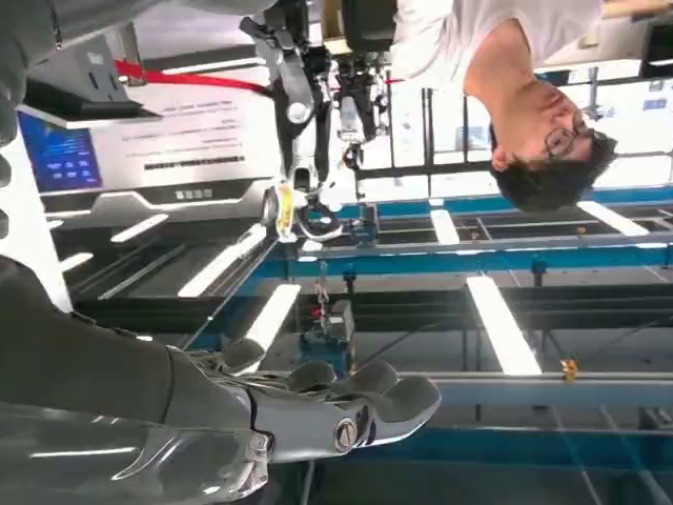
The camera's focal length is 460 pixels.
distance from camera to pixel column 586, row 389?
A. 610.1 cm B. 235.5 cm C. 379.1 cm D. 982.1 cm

B. 235.5 cm

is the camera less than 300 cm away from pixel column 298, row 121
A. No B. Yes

B. Yes

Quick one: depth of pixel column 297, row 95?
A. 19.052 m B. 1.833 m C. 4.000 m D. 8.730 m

B. 1.833 m

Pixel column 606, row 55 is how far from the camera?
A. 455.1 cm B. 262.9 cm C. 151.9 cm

B. 262.9 cm

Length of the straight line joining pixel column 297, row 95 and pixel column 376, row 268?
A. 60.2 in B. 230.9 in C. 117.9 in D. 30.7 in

C. 117.9 in

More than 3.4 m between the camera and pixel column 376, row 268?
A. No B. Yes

B. Yes

